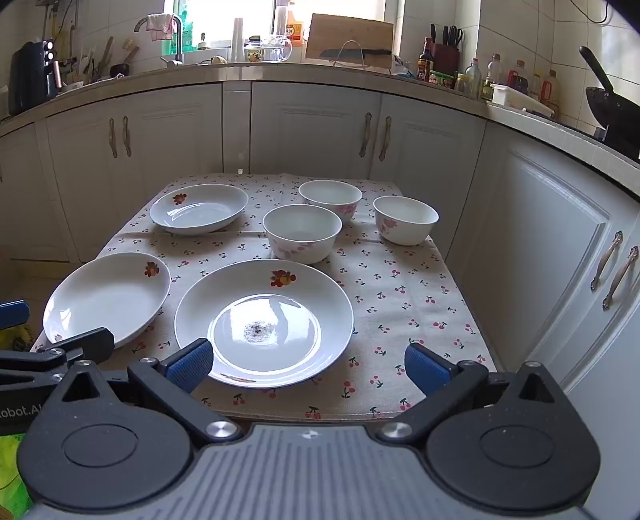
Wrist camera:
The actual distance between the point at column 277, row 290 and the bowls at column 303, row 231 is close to 131 mm.
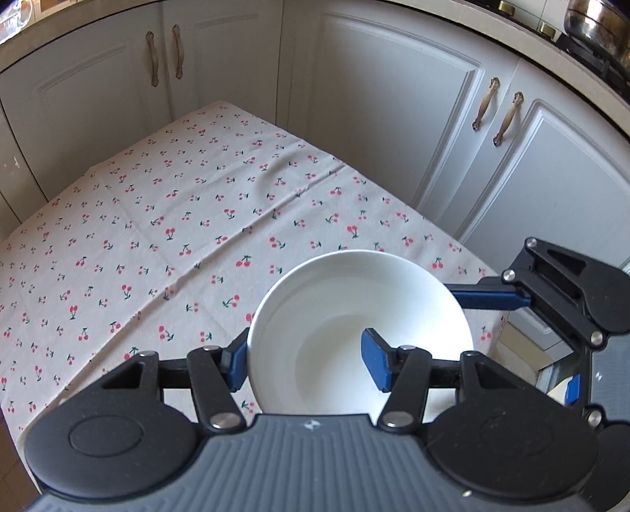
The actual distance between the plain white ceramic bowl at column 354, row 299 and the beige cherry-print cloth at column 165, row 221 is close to 270 mm.
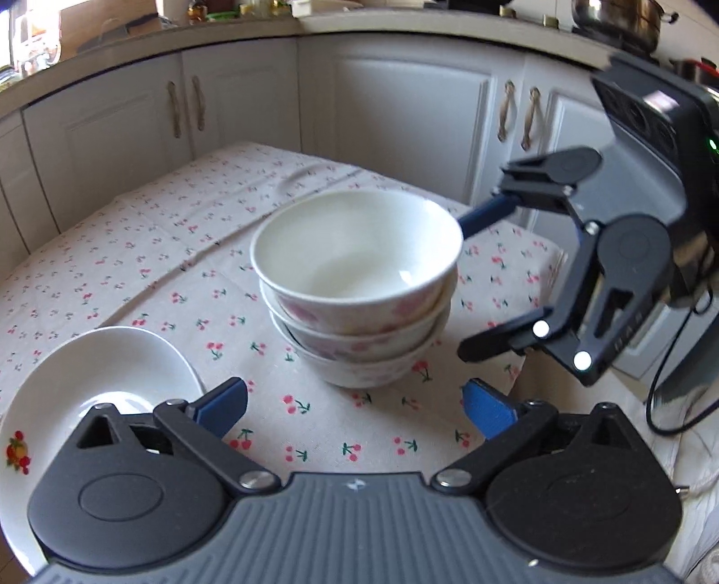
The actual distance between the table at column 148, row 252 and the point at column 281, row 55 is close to 765 mm.
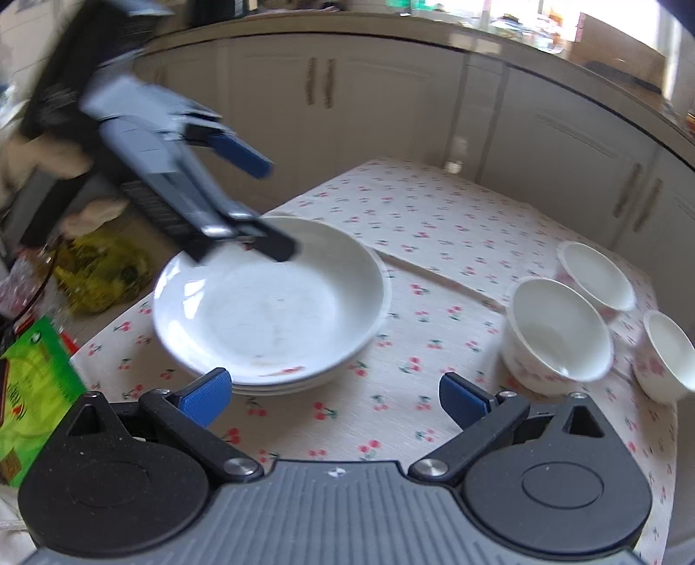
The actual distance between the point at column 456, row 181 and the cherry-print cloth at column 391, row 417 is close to 450 mm.
